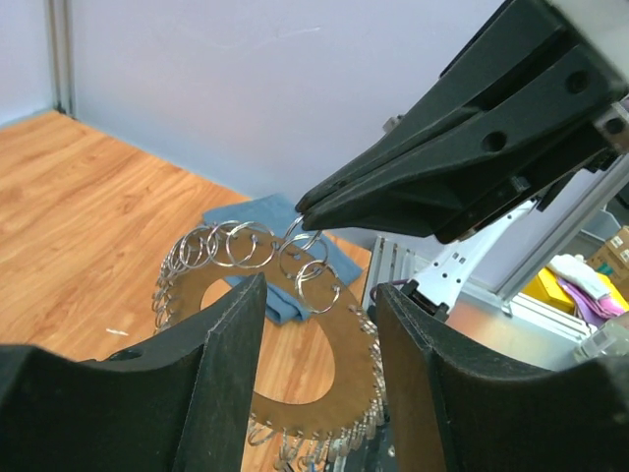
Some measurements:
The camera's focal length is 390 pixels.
1. Find the distance between point (63, 146) and the camera. I need it in inches.
27.5
2. Find the distance between point (149, 279) and the camera. I need it in inches.
21.6
3. Find the distance between point (507, 362) and the camera. I need it in inches.
2.8
4. Find the distance between point (75, 143) and the camera. I need it in inches.
28.2
